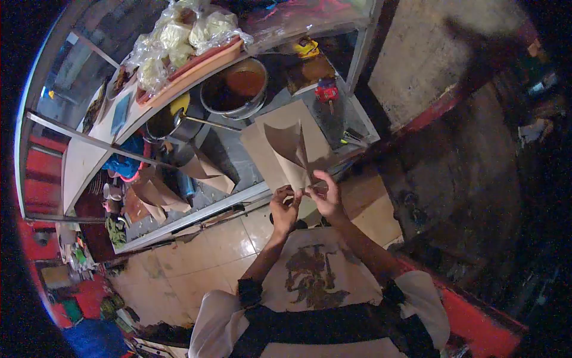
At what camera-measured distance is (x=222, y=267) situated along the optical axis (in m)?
1.497

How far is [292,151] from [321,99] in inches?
11.92

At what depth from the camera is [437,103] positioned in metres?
0.397

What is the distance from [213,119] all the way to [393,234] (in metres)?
1.680

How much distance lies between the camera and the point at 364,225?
4.743 feet

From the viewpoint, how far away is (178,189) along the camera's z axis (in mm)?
602

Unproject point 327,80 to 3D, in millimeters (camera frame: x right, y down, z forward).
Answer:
(128, -352, 631)

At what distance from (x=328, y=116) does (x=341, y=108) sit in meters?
0.060

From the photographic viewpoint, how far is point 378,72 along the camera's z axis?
58.7 cm

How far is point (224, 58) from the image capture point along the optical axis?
279mm

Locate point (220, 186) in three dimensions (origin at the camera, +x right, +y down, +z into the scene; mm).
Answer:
(-255, 47, 600)

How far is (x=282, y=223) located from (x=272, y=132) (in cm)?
22.0

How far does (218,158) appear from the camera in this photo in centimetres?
61.5

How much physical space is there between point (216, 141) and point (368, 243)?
1.971 feet

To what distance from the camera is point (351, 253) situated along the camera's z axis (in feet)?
1.332

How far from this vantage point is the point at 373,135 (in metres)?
0.600

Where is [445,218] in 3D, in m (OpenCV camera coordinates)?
(1.339, 0.405, 1.177)
